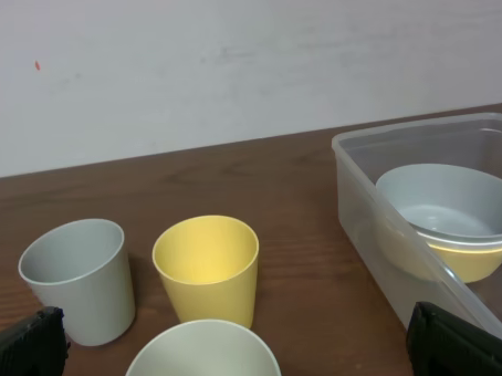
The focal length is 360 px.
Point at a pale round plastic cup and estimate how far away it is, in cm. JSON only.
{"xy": [73, 267], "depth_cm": 30.7}
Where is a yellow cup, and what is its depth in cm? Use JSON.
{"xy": [206, 250], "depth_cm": 30.0}
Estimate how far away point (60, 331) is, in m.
0.094
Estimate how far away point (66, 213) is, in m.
0.470
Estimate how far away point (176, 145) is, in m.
0.589
